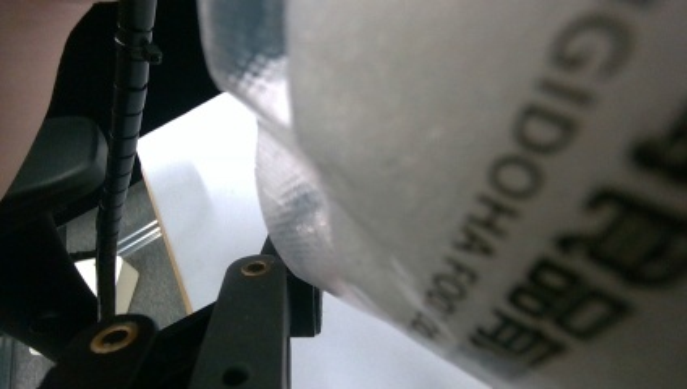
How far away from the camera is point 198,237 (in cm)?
28.0

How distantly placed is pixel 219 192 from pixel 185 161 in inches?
2.52

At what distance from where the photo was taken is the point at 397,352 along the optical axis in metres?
0.194

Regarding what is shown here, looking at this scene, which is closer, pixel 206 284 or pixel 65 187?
pixel 65 187

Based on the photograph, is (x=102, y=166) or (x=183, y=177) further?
(x=183, y=177)

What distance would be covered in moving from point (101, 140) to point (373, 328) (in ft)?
0.703

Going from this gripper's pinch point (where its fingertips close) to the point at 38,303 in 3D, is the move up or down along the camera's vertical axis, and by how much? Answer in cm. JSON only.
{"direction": "down", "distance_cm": 8.0}

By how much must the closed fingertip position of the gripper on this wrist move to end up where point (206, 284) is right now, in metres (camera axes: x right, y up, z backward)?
(-0.106, -0.058, -0.139)

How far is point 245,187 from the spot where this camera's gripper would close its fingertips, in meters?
0.209

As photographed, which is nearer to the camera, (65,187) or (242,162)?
(65,187)

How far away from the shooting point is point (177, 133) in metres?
0.367

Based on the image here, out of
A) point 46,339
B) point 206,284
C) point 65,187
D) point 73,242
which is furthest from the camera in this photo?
point 73,242

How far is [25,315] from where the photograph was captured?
0.904 ft

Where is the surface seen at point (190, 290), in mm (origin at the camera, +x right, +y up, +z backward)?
(-109, -69, -251)

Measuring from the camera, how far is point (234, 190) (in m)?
0.301

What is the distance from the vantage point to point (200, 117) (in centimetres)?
37.6

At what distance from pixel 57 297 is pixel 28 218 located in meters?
0.117

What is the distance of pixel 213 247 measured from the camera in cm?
27.0

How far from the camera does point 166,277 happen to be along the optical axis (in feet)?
3.743

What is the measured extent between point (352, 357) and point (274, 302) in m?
0.147

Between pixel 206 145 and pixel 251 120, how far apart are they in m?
0.050

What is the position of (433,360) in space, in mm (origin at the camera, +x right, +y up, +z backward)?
(48, -89, -188)

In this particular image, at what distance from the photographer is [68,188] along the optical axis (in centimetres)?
20.7

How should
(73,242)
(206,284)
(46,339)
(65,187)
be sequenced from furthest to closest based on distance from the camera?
1. (73,242)
2. (46,339)
3. (206,284)
4. (65,187)

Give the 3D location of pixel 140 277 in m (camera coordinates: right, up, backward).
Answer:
(-0.671, -0.278, -1.159)

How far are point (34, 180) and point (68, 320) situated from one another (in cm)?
16.6
